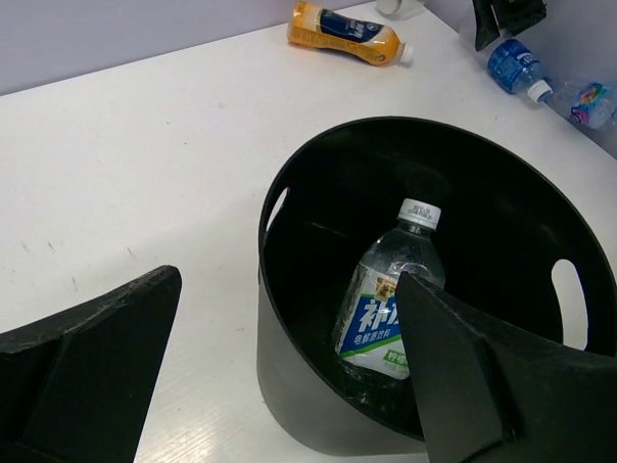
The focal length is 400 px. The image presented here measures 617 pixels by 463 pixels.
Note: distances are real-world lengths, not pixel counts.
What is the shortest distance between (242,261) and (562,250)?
0.315 m

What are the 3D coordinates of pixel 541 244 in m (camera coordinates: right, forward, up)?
(0.154, 0.265, -0.009)

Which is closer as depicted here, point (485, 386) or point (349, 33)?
point (485, 386)

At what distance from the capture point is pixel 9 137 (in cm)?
50.0

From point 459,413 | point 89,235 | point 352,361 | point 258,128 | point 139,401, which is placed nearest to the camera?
point 459,413

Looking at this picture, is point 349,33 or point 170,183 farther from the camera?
point 349,33

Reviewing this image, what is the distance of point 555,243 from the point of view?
0.839 feet

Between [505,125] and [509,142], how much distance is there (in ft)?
0.134

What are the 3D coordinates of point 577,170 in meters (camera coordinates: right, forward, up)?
(0.428, 0.639, 0.097)

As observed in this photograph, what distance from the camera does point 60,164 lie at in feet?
1.612

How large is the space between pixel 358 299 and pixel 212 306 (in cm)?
19.1

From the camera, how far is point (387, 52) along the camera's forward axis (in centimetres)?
67.4

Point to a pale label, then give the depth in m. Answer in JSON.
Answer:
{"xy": [588, 99], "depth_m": 0.667}

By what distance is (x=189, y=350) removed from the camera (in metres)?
0.399

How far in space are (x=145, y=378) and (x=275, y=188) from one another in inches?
5.19

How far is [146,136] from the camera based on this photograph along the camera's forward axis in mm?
536

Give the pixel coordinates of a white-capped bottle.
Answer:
[390, 301]

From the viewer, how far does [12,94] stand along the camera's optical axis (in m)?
0.538

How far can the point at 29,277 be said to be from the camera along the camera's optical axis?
410 mm
